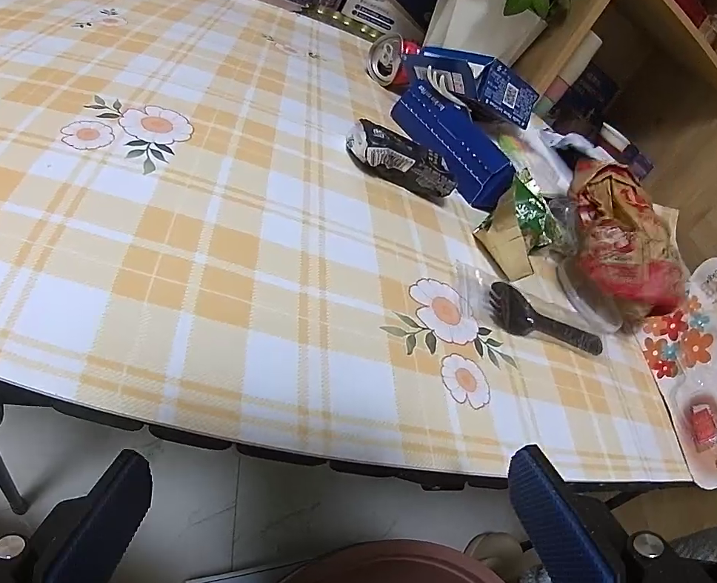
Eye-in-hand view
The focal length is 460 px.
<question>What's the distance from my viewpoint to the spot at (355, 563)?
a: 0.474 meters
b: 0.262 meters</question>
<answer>b</answer>
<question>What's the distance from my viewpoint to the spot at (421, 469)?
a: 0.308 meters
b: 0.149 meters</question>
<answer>b</answer>
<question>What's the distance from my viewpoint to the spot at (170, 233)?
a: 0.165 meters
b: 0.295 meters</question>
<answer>a</answer>
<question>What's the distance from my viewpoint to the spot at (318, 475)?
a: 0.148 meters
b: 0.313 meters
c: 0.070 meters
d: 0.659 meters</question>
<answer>d</answer>
